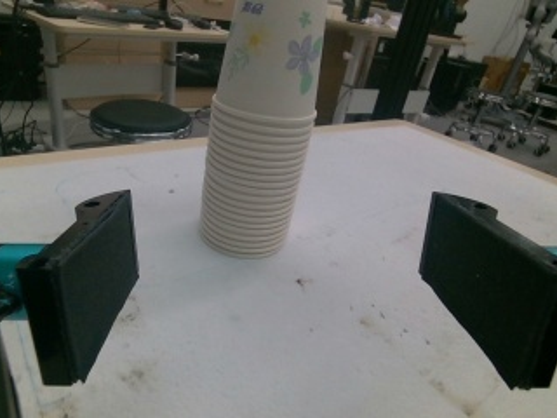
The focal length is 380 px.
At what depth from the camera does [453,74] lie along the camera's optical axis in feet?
13.09

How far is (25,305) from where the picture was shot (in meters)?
0.06

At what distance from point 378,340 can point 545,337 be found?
6.98 inches

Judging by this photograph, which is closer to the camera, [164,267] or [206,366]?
[206,366]

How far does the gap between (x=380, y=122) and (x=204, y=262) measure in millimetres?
580

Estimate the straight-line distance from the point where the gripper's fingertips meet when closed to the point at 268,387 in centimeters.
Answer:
11.6

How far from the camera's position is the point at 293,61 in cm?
22.2

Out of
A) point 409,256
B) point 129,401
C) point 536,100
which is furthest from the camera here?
point 536,100

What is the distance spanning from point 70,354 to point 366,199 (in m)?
0.37

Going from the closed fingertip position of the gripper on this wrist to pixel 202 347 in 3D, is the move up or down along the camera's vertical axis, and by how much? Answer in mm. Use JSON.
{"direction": "down", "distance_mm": 70}

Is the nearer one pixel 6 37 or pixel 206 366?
pixel 206 366

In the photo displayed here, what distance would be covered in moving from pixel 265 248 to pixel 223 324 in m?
0.08

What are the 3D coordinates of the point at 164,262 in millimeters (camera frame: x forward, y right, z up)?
(261, -81, -38)

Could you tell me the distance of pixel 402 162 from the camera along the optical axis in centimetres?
53.3

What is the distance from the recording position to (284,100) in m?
0.23

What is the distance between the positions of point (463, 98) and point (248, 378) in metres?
4.72

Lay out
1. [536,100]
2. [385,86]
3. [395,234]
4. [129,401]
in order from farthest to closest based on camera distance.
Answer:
[536,100] > [385,86] > [395,234] > [129,401]

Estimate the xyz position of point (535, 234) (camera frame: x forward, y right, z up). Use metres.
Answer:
(0.411, 0.263, -0.026)

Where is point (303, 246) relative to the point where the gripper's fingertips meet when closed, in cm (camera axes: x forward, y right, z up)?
(19.8, 2.0, -2.3)

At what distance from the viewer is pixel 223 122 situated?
0.24 m

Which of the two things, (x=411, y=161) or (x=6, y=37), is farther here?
(x=6, y=37)

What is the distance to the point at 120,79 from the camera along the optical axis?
1760mm

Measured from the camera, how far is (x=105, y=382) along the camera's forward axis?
0.580 ft

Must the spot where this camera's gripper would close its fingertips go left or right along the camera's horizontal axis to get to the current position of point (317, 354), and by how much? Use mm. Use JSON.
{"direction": "right", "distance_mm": 22}

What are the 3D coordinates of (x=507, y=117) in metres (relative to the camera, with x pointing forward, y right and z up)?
(3.951, 2.267, 0.911)

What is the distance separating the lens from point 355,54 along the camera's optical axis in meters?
2.23

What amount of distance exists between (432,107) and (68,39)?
3.48 meters
